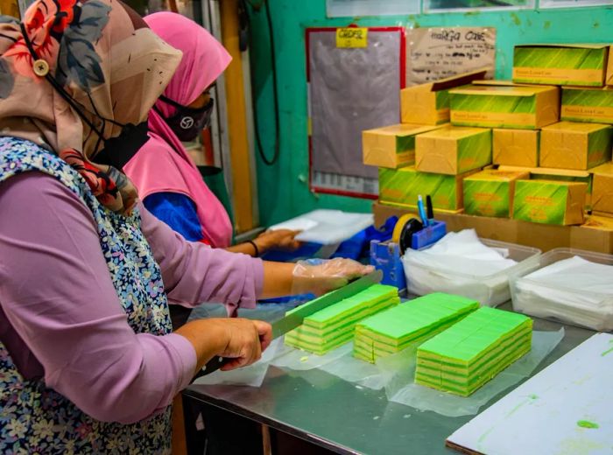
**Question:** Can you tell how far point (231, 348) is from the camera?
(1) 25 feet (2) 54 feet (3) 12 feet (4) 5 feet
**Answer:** (4) 5 feet

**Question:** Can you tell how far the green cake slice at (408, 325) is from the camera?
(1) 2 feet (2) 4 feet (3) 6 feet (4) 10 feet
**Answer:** (3) 6 feet

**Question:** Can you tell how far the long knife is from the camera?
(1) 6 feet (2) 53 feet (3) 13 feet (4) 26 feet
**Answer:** (1) 6 feet

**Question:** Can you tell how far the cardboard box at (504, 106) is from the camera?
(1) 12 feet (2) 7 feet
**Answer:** (2) 7 feet

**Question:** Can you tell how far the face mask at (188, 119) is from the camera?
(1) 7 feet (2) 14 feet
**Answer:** (1) 7 feet

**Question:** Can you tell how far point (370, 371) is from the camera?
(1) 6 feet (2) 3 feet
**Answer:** (1) 6 feet

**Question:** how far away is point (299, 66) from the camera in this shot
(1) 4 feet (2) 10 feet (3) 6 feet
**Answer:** (2) 10 feet

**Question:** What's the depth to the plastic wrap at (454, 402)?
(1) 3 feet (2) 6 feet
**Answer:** (2) 6 feet

